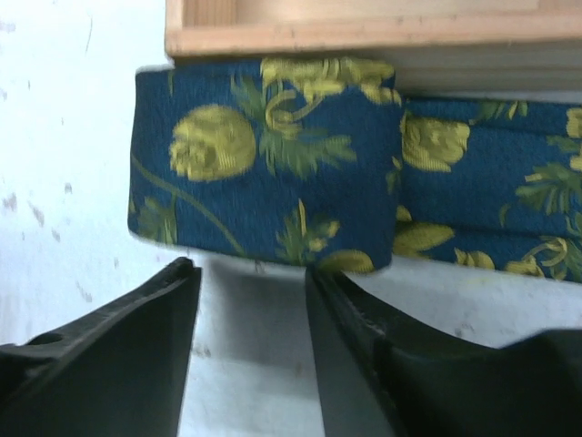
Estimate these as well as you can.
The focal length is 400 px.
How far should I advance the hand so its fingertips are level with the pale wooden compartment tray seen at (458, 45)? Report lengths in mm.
10
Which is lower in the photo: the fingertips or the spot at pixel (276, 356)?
the spot at pixel (276, 356)
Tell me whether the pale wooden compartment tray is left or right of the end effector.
right
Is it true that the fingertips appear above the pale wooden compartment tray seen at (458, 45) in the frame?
no
